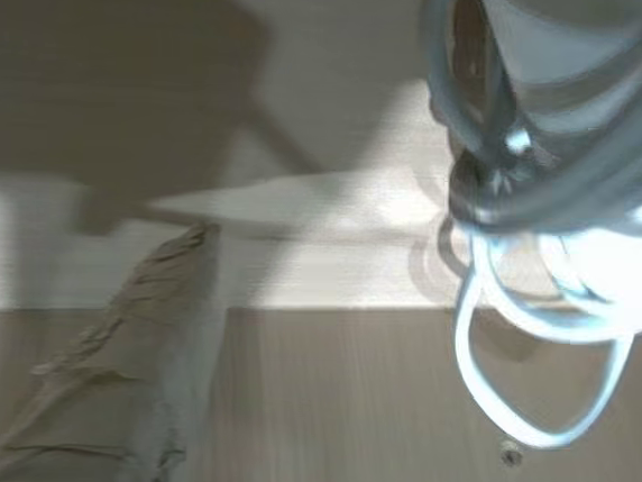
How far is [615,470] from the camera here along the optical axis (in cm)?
23.5

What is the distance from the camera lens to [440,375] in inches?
9.66

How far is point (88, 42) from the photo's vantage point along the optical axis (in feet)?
0.524

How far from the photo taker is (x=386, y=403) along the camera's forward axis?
9.34 inches

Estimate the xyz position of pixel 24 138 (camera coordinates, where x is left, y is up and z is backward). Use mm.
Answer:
(70, 24, -183)

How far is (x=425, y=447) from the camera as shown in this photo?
23.1 cm

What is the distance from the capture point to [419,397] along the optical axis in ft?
0.789

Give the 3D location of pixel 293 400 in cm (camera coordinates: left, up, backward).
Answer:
(0.9, -5.2, -23.5)

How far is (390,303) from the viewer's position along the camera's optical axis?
263 mm

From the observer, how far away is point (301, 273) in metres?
0.244

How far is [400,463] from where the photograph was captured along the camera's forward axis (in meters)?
0.227
